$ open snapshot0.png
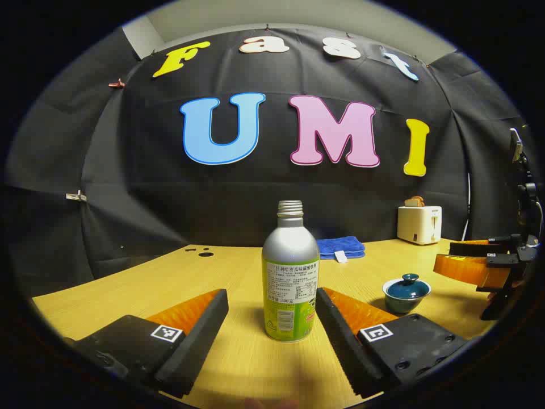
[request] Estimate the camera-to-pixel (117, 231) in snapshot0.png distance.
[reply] 19.5 inches
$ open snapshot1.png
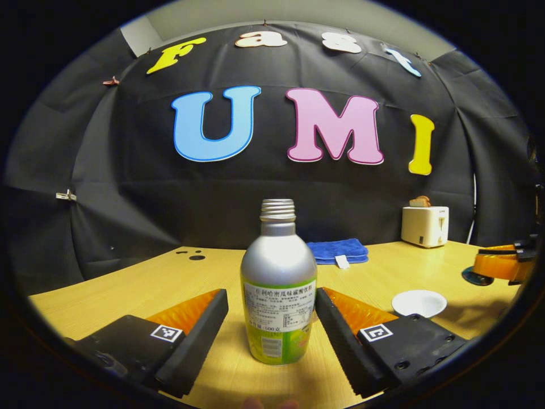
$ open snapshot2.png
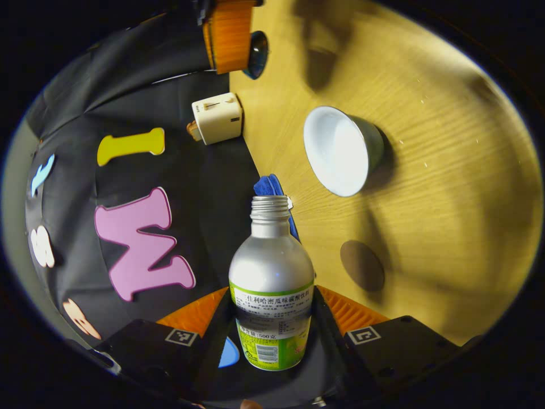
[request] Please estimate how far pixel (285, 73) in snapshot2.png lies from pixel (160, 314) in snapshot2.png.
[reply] 26.7 inches
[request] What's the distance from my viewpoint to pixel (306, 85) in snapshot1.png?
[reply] 18.3 inches
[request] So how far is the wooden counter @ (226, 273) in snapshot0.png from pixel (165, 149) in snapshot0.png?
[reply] 19.2 inches
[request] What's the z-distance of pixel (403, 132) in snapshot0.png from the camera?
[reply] 21.9 inches
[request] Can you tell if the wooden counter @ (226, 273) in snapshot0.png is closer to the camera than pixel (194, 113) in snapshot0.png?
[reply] yep
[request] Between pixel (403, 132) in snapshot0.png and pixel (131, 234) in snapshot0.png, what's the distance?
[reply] 46.1 inches
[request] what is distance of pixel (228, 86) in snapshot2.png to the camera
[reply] 21.9 inches
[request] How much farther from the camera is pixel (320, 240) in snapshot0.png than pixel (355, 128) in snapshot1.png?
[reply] 3.9 inches
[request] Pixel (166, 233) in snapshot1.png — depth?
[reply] 20.3 inches
